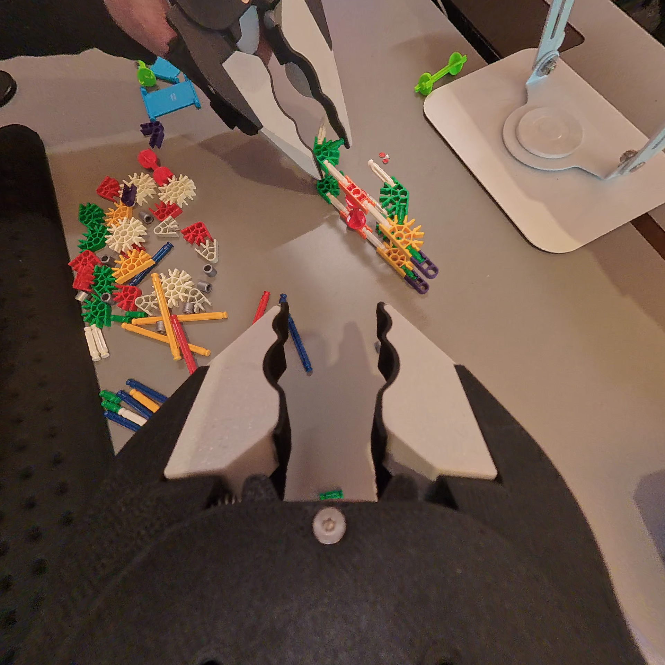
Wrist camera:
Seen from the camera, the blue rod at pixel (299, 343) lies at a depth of 240 millimetres.
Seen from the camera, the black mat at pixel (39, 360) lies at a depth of 232 millimetres.
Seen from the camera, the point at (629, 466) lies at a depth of 208 millimetres.
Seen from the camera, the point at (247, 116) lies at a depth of 203 millimetres.
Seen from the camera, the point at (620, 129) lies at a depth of 280 millimetres.
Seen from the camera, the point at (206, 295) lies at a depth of 263 millimetres.
